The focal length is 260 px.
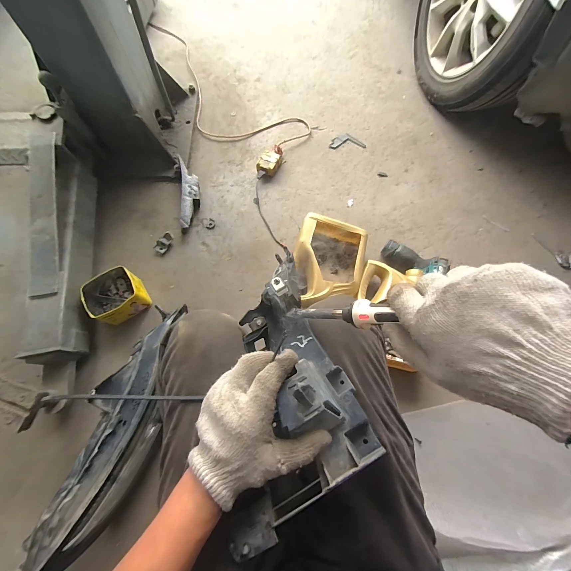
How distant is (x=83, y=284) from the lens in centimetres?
72.8

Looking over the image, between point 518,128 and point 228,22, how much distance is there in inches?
58.16

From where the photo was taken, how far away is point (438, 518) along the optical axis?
610 millimetres

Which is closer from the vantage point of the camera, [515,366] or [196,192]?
[515,366]

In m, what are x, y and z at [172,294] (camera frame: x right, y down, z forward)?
(-0.350, 0.027, 0.811)

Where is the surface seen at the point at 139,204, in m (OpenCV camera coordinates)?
(-0.522, -0.289, 0.938)

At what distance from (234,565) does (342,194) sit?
954 mm

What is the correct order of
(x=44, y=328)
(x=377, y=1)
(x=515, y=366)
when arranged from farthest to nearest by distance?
(x=377, y=1), (x=44, y=328), (x=515, y=366)

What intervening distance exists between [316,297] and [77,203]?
775 mm

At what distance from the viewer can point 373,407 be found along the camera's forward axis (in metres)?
0.318

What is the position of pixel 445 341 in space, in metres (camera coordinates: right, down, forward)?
(0.105, 0.037, 0.172)

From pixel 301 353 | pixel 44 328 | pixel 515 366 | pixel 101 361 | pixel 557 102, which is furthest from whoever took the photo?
pixel 557 102

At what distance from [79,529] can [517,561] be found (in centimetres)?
94.8

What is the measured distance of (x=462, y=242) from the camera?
35.52 inches

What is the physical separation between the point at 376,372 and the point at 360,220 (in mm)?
690

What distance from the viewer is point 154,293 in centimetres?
80.9

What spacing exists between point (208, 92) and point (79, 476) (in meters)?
1.392

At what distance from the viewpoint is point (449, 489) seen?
666mm

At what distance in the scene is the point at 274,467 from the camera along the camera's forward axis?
0.240 m

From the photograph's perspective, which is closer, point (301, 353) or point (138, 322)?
point (301, 353)

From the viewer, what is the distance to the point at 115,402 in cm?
56.4

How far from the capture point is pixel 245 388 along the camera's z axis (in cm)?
25.1

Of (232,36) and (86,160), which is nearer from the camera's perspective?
(86,160)
